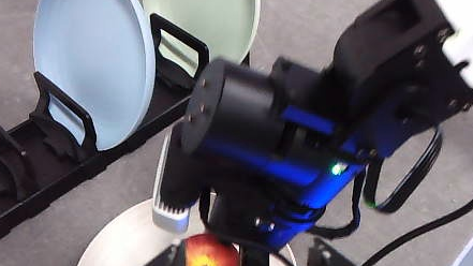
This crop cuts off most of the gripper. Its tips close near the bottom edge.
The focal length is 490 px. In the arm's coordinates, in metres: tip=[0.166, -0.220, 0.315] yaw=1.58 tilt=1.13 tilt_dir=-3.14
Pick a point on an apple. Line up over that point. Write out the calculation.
Apple: pixel (209, 263)
Going straight down, the gripper lands: below the picture
Offset right in the picture ≈ -0.033 m
Offset up in the picture ≈ 0.153 m
Picture right, in the arm's axes = (cos(yaw), sin(yaw)) = (cos(1.58), sin(1.58)) = (-0.009, 1.000)
Picture up, in the arm's axes = (-sin(yaw), cos(yaw)) = (-1.000, -0.009)
Move = offset right * picture right + offset up * picture up = -0.033 * (-0.009, 1.000) + 0.153 * (-1.000, -0.009) = (-0.153, -0.034) m
Target = tip + move = (0.166, -0.220) + (-0.153, -0.034) = (0.013, -0.254) m
Length of the move = sqrt((-0.153)^2 + (-0.034)^2) = 0.157 m
Lined up before the move (within 0.02 m)? 0.157 >= 0.02, so no
